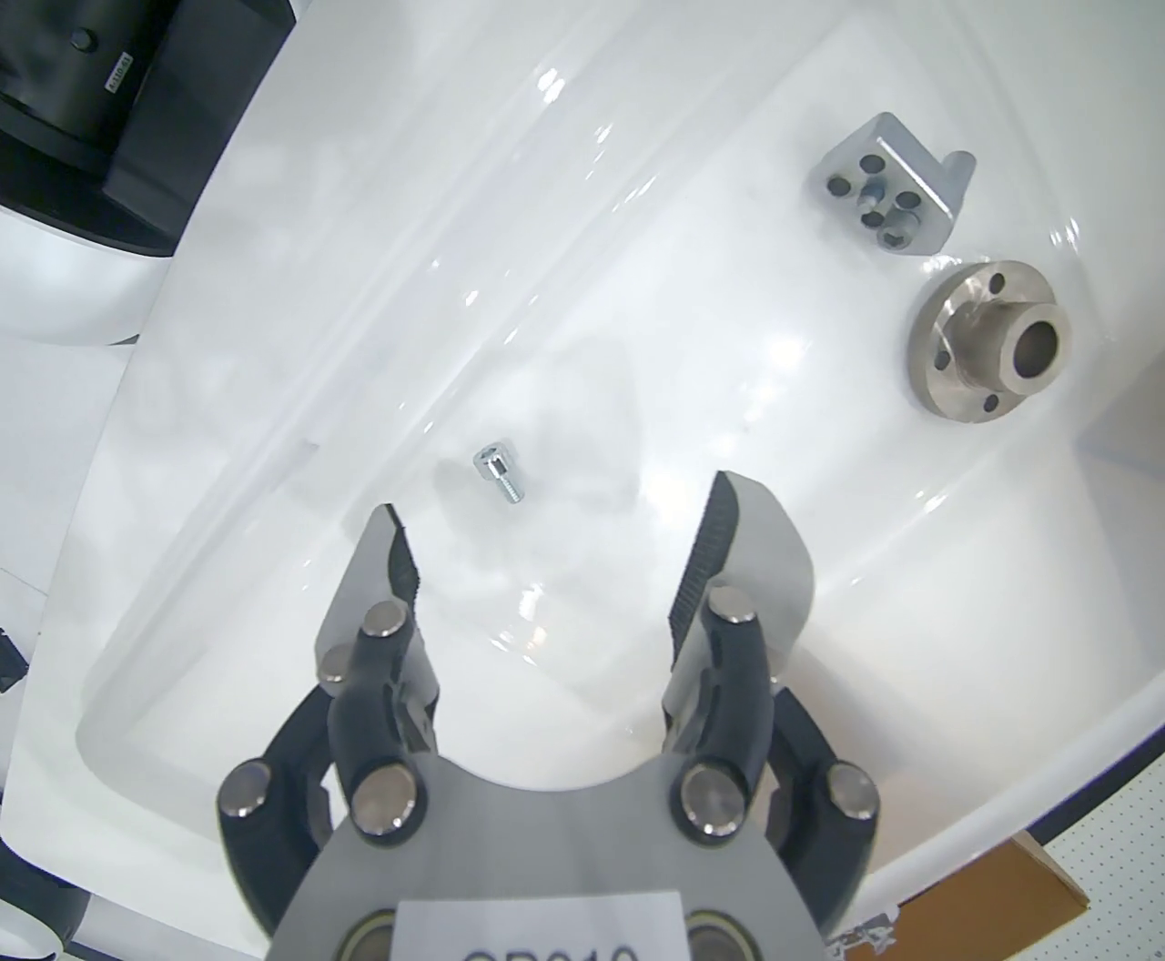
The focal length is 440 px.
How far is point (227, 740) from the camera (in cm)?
20.8
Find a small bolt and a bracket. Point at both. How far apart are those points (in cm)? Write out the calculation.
Small bolt: at (501, 472), depth ≈ 16.0 cm
Bracket: at (887, 195), depth ≈ 11.6 cm
Difference in the image plane ≈ 14.2 cm
Depth difference = 16.0 - 11.6 = 4.4 cm
Total distance = sqrt(difference in the image plane^2 + depth difference^2) = sqrt(14.2^2 + 4.4^2) = 14.9 cm
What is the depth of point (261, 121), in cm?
11.6
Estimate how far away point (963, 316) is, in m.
0.142
